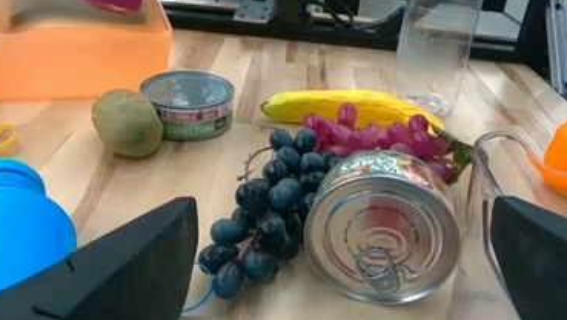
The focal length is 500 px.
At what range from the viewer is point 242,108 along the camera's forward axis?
0.505 metres

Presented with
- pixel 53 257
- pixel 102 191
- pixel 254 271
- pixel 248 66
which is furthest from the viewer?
pixel 248 66

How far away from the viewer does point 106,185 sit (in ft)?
1.222

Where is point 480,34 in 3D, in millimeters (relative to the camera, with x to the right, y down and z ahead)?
(311, -198, 761)

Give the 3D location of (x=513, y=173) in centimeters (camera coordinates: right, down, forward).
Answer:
(20.8, 1.2, 44.2)

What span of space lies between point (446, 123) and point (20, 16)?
540 mm

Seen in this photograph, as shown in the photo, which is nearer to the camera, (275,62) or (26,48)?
(26,48)

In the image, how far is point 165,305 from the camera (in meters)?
0.090

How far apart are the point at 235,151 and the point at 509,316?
24.2 cm

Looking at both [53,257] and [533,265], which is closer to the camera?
[533,265]

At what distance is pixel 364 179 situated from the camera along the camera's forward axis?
26.1 centimetres

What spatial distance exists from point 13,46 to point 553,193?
0.495 meters

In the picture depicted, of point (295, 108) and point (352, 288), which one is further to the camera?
point (295, 108)

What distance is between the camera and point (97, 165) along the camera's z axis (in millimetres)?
396

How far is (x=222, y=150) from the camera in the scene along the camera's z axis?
43.1 centimetres

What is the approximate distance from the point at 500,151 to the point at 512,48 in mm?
350

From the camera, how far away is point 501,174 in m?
0.437

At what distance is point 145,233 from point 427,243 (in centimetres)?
21.3

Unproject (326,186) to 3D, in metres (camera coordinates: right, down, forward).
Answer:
(0.024, 0.014, 0.276)

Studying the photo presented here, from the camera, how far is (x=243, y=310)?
11.13 inches

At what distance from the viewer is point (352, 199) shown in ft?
0.877

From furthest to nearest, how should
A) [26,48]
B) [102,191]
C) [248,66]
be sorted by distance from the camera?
[248,66] > [26,48] > [102,191]

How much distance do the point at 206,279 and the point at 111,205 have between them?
101 millimetres
